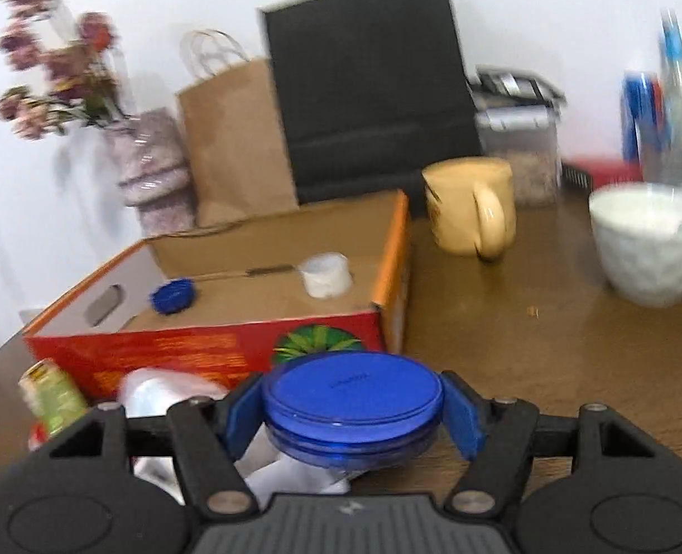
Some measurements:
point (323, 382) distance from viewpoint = 12.5 centimeters
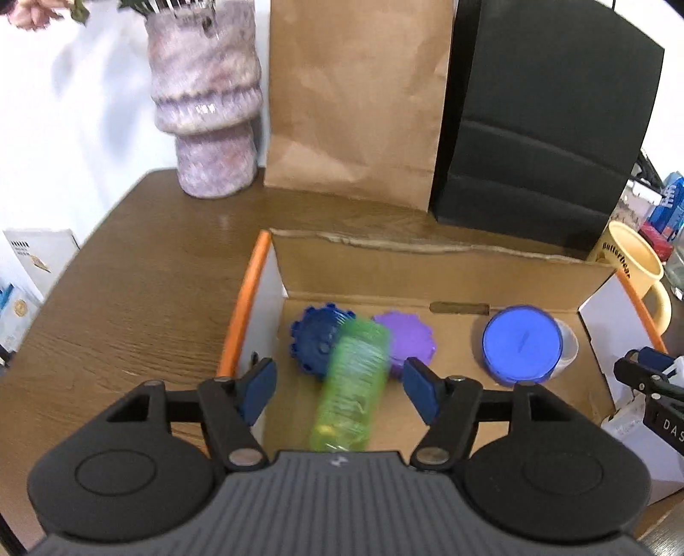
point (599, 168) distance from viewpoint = 26.8 centimeters
